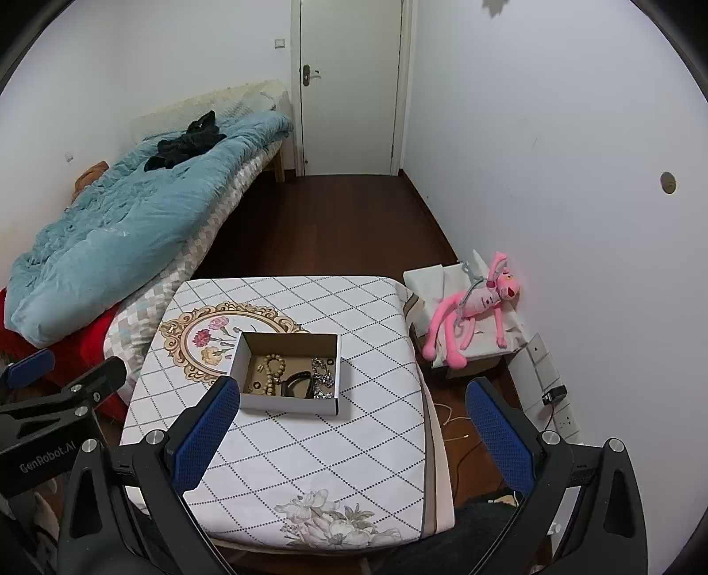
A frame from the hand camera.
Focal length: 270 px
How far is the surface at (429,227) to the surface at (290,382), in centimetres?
153.1
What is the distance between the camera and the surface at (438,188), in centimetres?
150.7
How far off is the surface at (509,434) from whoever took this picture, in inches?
2.8
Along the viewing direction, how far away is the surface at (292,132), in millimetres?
1965
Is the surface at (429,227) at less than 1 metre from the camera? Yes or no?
No.
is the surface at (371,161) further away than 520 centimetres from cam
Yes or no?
No.
